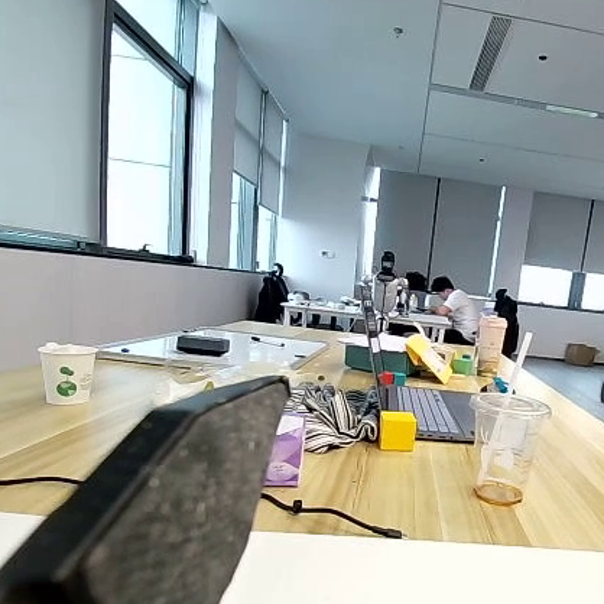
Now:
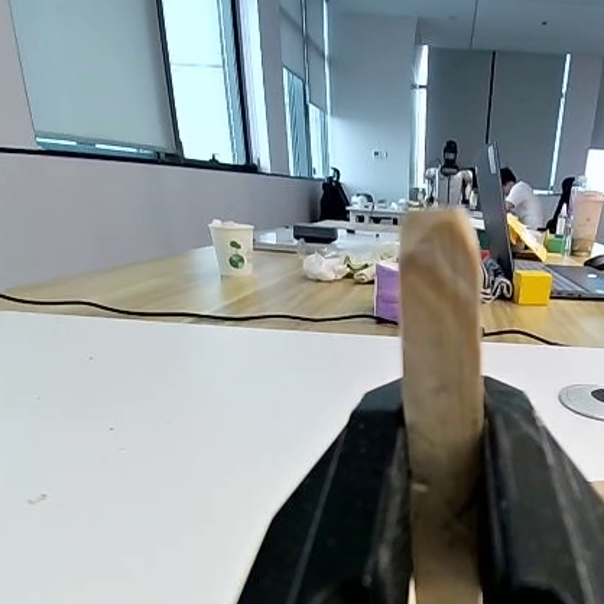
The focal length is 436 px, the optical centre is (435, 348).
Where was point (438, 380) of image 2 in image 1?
moved
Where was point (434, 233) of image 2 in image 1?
moved
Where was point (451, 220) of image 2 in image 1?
moved
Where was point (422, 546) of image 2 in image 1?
moved
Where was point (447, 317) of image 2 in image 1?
moved
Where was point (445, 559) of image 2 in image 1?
moved
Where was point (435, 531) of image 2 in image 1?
moved
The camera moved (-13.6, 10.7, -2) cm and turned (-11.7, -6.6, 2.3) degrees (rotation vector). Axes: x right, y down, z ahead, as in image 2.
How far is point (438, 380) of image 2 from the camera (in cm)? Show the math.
Match in image 1: it moved, so can't triangulate
Estimated depth ~ 6.9 cm
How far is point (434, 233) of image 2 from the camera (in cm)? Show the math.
Match in image 1: it moved, so can't triangulate
Estimated depth ~ 6.5 cm
